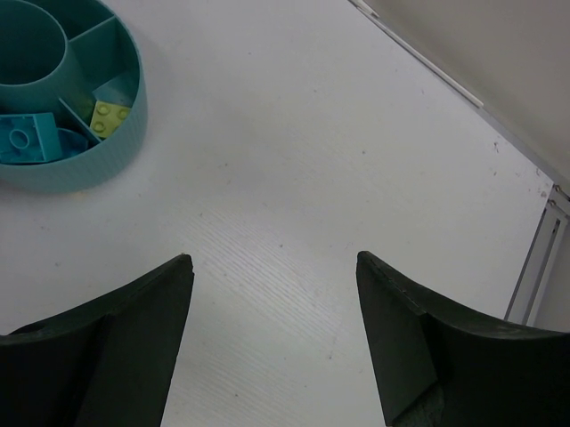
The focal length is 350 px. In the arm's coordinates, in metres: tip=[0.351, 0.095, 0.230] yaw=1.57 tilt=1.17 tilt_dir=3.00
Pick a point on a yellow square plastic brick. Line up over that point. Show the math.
Yellow square plastic brick: at (109, 116)
Where the gripper would land: (218, 291)
Offset right in the picture ≈ -0.103 m
Offset up in the picture ≈ 0.140 m
Picture right, in the arm's axes = (cos(yaw), sin(yaw)) = (cos(1.57), sin(1.57)) = (0.001, 1.000)
Picture up, in the arm's axes = (-sin(yaw), cos(yaw)) = (-1.000, 0.001)
Move = offset right * picture right + offset up * picture up = -0.103 * (0.001, 1.000) + 0.140 * (-1.000, 0.001) = (-0.140, -0.103) m
Target = tip + move = (0.351, 0.095) + (-0.140, -0.103) = (0.211, -0.008) m
Length of the move = sqrt((-0.140)^2 + (-0.103)^2) = 0.174 m
Lined up to begin with (within 0.02 m)? 0.174 >= 0.02, so no
